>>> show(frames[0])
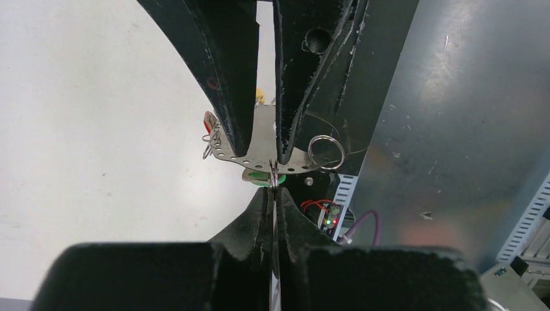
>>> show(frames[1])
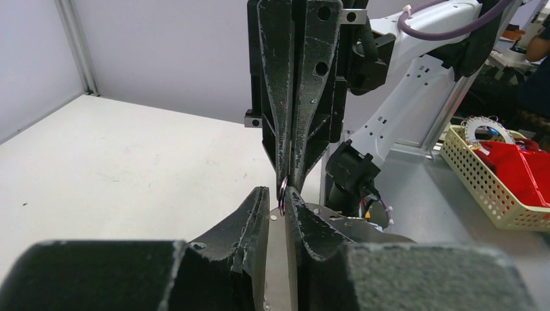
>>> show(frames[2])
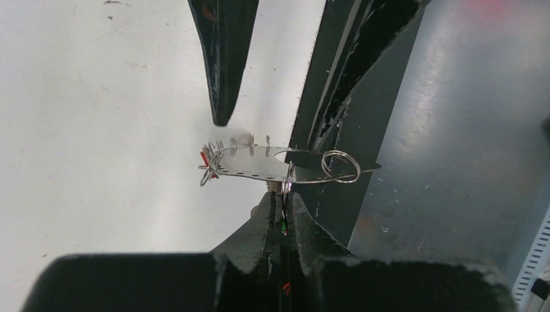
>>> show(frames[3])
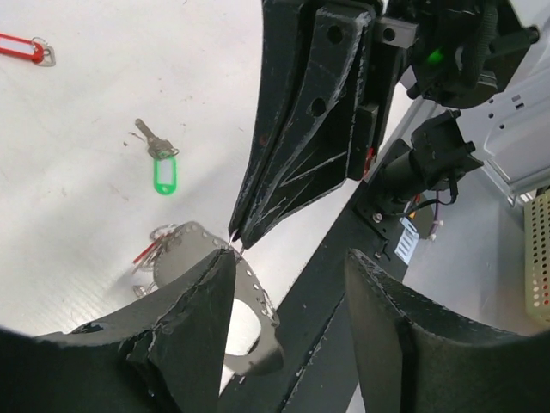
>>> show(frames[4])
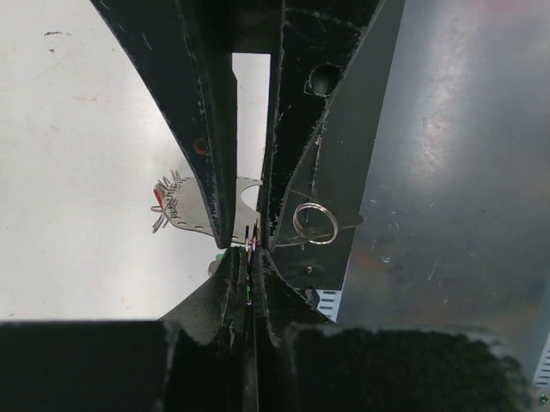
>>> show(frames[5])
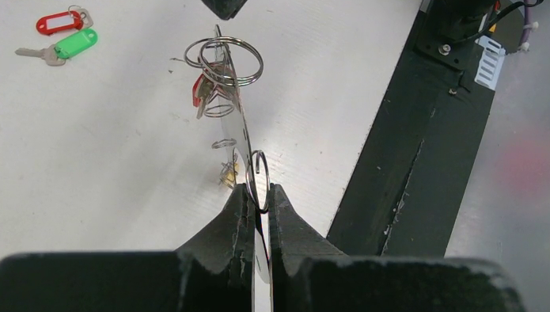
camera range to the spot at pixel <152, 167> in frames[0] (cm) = 43.7
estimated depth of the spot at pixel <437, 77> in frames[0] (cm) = 40.9
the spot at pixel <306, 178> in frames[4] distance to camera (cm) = 44.5
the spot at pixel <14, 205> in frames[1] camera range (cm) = 48.4
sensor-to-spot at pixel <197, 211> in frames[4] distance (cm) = 42.8
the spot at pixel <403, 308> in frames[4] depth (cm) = 51.1
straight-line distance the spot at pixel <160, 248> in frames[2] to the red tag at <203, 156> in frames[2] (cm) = 14.1
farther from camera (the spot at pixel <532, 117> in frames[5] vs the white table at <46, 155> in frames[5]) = spot at pixel <532, 117> in frames[5]
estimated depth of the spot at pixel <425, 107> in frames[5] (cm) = 41.8
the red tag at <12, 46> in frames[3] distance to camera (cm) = 36.2
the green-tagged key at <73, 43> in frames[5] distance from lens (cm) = 36.8
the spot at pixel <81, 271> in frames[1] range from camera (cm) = 3.2
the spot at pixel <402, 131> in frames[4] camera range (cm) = 45.3
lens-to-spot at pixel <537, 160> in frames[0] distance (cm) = 47.3
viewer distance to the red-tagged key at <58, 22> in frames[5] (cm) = 37.2
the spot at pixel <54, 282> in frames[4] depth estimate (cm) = 41.9
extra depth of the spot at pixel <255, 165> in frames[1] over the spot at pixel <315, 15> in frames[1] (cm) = 47.4
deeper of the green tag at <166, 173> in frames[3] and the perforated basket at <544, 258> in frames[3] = perforated basket
